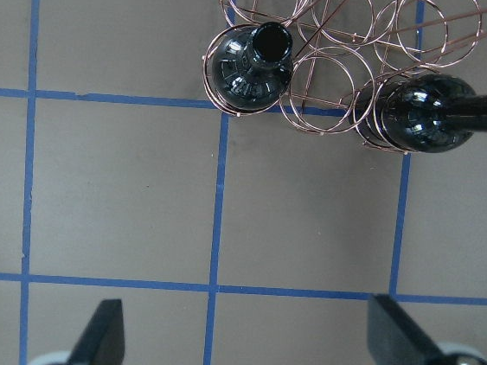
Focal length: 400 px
[INFO] TCP advance needed to reach the bottle at <267, 68>: 4 in
[INFO] the bottle at <267, 68> left-right relation to gripper: right
[INFO] Image vertical correction to aim the jaws at the bottle at <267, 68>: up
